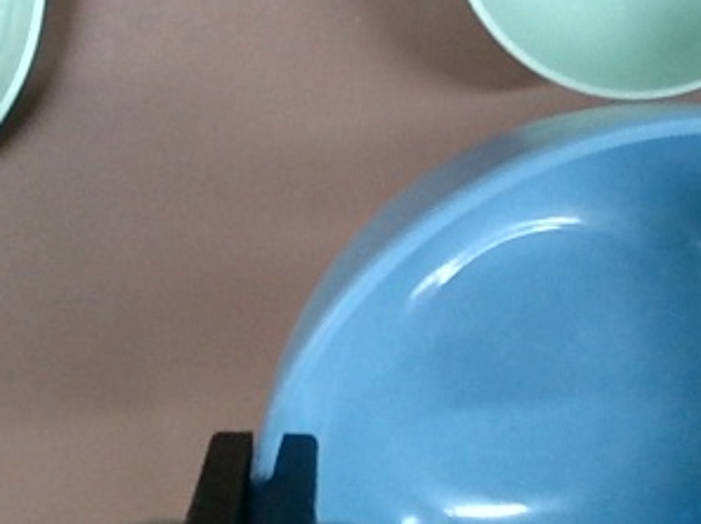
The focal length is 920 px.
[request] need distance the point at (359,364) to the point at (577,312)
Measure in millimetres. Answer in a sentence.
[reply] The straight-line distance between the point at (359,364) and the point at (577,312) is 48 millimetres.
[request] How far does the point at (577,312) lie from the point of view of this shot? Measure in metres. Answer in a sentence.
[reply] Along the camera's viewing axis, the point at (577,312) is 0.20 metres out.
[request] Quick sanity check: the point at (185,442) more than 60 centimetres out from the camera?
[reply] Nope
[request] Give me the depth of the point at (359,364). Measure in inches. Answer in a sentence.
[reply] The camera sees the point at (359,364) at a depth of 8 inches.
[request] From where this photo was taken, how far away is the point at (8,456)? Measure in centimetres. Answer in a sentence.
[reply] Seen from the camera, the point at (8,456) lies at a depth of 39 centimetres.
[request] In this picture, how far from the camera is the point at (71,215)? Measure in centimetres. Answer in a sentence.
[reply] The point at (71,215) appears at a camera distance of 36 centimetres.
